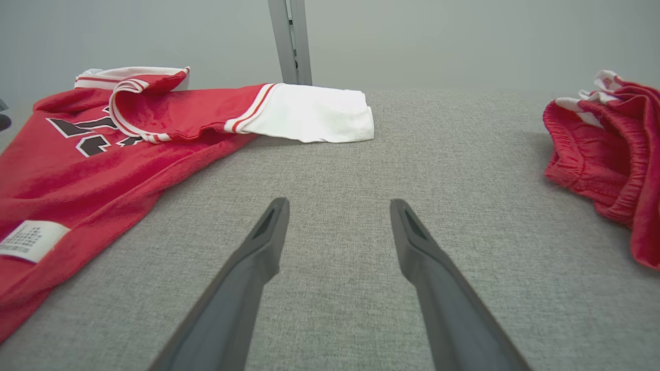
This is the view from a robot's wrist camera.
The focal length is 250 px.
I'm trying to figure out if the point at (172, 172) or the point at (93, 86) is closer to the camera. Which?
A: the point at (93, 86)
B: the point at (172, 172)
B: the point at (172, 172)

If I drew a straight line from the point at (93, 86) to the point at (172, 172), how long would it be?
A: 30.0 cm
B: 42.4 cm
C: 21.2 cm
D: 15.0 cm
C: 21.2 cm

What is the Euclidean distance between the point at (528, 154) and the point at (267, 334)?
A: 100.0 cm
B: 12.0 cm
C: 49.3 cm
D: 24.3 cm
D: 24.3 cm

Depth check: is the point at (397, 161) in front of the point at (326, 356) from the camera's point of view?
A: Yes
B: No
B: No

